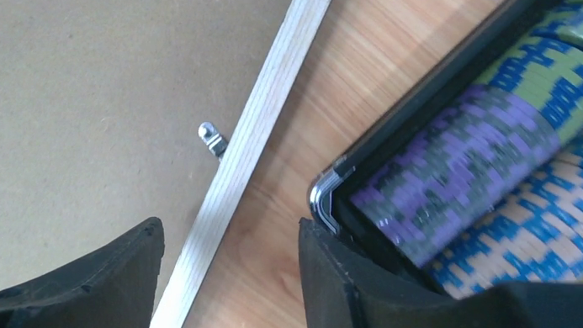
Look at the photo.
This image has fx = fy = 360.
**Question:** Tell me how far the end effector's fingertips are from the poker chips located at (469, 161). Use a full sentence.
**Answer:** Right now, the poker chips located at (469, 161) is 9.4 centimetres from the gripper tips.

